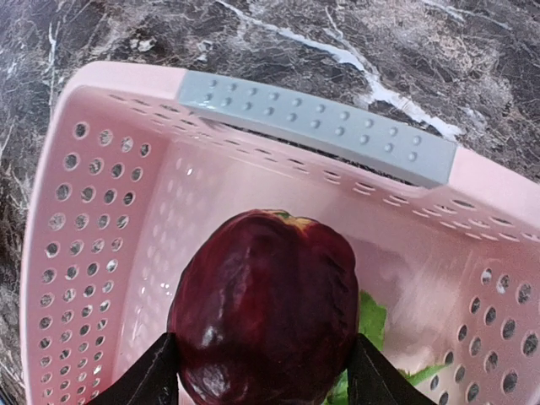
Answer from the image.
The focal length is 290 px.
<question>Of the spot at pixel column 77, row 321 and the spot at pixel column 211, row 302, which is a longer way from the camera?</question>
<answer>the spot at pixel column 77, row 321</answer>
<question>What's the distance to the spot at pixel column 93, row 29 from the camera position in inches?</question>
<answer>~8.2 inches</answer>
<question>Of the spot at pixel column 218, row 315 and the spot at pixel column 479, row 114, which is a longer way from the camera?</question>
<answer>the spot at pixel column 479, row 114</answer>
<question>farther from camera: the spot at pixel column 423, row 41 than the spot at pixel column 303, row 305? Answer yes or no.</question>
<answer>yes</answer>
